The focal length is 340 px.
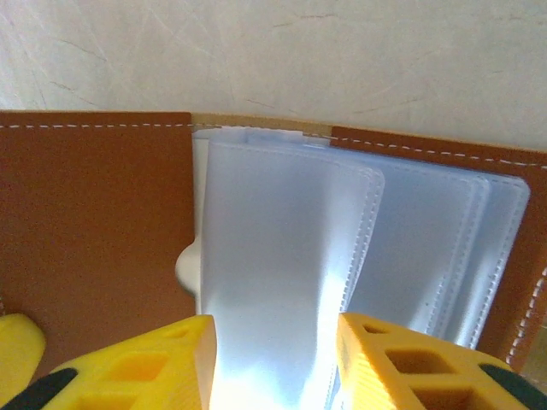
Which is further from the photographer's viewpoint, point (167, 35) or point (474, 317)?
point (167, 35)

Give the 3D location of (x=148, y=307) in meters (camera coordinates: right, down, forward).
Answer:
(-0.041, 0.034, 0.114)

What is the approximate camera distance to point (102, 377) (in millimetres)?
62

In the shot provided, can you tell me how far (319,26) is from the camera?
88mm

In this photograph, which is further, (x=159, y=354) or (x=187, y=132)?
(x=187, y=132)

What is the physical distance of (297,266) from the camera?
0.095 m

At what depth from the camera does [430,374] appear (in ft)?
0.198

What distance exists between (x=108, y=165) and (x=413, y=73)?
0.083 m

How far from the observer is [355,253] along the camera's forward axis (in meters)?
0.089

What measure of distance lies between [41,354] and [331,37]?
12.5 cm

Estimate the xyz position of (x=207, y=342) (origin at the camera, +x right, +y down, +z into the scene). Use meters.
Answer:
(-0.016, 0.034, 0.084)

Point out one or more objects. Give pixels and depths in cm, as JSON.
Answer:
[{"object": "frosted sleeve", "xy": [286, 273], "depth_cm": 9.7}]

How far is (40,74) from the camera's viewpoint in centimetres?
13.5

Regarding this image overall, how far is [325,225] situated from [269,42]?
0.054m

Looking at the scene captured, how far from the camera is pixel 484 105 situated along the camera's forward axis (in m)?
0.079

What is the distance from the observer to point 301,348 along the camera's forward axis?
4.02 inches

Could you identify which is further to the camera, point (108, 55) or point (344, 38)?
point (108, 55)
